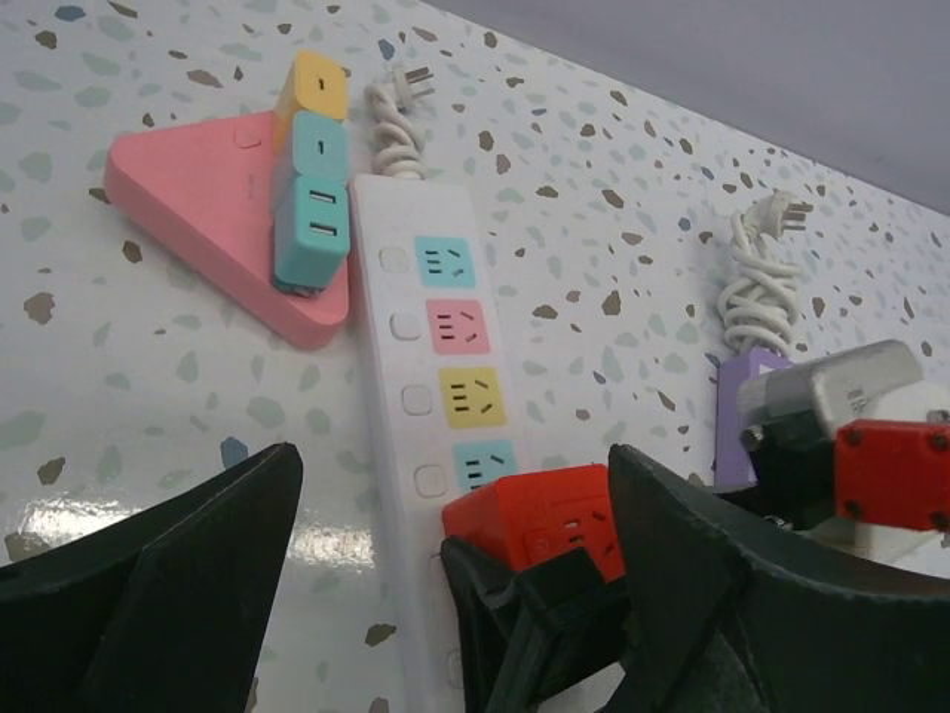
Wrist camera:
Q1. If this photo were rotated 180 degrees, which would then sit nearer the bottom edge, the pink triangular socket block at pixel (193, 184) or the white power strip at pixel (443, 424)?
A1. the pink triangular socket block

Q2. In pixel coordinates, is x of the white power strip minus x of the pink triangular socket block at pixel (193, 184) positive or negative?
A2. positive

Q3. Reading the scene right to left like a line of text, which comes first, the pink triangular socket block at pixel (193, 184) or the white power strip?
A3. the white power strip

